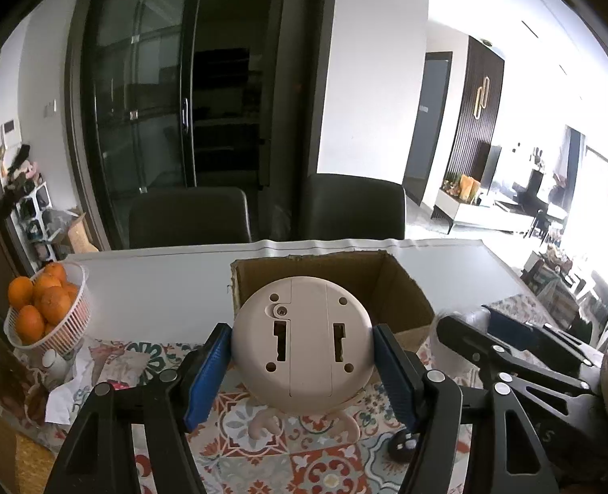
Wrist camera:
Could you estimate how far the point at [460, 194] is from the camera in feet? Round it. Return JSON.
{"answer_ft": 7}
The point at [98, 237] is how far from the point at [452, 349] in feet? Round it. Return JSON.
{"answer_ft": 6}
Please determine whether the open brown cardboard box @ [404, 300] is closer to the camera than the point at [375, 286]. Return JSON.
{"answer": true}
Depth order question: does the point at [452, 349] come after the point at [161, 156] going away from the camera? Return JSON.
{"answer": false}
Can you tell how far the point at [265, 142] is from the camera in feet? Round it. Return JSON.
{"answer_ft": 5}
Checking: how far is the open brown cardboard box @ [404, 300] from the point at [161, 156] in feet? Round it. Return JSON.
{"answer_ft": 5}
